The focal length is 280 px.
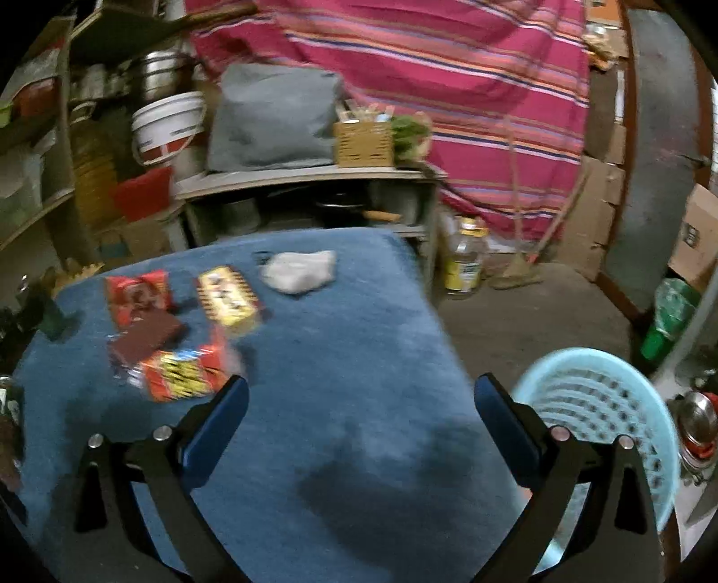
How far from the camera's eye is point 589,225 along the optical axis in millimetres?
1137

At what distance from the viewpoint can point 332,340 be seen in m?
0.263

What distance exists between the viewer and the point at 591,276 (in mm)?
1203

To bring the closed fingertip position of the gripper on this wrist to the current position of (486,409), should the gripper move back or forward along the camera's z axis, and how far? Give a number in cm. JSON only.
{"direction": "back", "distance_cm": 3.6}

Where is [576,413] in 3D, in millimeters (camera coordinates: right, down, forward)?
(291, 160, 260)

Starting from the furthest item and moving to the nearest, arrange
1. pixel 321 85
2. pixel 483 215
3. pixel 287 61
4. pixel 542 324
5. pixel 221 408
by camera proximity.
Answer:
pixel 483 215
pixel 542 324
pixel 287 61
pixel 321 85
pixel 221 408

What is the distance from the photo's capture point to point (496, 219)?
3.926ft

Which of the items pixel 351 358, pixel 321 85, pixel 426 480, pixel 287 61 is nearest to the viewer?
pixel 426 480

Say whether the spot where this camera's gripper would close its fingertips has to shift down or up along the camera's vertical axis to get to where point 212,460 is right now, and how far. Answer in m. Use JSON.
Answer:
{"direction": "down", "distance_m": 0.018}

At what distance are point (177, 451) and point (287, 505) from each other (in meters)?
0.126

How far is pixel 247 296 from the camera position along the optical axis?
29.5cm

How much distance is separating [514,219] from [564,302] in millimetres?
484

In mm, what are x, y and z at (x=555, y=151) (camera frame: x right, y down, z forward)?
(979, -718, 986)

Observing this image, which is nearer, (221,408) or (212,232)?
(221,408)

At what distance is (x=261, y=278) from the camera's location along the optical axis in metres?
0.347

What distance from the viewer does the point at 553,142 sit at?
3.153 ft

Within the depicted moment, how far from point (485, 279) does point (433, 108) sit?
81.0 centimetres

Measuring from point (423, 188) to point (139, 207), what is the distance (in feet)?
2.801

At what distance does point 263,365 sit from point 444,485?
0.604 ft

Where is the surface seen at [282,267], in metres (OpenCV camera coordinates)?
(-0.093, -0.032, 0.323)

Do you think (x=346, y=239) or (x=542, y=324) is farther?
(x=542, y=324)

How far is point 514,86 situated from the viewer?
827 mm

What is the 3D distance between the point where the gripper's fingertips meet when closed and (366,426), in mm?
88

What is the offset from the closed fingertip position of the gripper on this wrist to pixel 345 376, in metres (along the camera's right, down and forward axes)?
(-0.013, 0.034, 0.099)

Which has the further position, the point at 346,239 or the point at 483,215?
the point at 483,215

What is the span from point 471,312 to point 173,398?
106.1 centimetres

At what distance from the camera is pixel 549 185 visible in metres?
1.100
